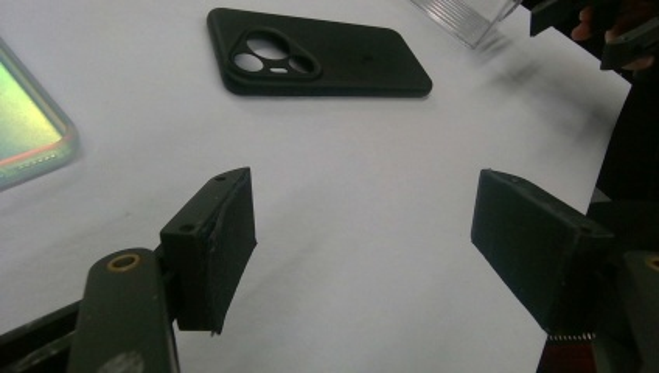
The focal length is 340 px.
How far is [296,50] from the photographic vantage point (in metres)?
0.229

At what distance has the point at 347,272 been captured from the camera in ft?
0.547

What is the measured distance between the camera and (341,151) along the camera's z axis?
0.209 meters

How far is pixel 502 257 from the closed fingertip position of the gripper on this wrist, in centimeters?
4.6

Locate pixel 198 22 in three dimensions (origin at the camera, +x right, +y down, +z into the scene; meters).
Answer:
(-0.090, -0.112, 0.228)

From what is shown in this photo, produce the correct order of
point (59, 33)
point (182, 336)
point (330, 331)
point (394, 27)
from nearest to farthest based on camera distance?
point (182, 336), point (330, 331), point (59, 33), point (394, 27)

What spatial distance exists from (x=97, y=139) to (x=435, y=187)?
0.192m

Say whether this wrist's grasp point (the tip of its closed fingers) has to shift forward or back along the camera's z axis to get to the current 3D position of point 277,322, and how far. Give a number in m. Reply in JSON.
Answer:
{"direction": "forward", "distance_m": 0.031}

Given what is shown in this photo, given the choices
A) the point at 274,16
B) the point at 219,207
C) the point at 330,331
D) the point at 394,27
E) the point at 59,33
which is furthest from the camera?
the point at 394,27

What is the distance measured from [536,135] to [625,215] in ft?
0.312

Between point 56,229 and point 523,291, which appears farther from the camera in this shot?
point 56,229

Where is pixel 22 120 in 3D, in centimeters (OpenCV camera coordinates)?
(-13.8, -3.0, 15.1)

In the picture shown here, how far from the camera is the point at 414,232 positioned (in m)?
0.195

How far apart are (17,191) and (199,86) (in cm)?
10.1

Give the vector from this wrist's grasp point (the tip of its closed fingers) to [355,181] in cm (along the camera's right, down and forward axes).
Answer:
(0.5, -0.5, 8.8)

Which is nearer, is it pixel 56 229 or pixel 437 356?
pixel 56 229

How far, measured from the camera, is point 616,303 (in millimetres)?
62

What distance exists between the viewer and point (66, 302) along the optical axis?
0.398ft

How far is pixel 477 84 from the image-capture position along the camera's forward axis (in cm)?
31.5

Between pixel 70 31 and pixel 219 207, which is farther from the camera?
pixel 70 31

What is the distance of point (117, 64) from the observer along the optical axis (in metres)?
0.187

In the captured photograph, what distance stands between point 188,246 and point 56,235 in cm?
10.4

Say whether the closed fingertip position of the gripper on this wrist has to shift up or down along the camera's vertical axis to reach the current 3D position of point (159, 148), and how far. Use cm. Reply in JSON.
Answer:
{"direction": "up", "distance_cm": 2.1}

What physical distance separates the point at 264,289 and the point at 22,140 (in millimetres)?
124

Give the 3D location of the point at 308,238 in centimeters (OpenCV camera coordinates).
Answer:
(-1.1, 2.6, 16.9)

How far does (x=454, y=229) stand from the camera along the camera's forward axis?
207mm

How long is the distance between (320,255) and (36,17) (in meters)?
0.202
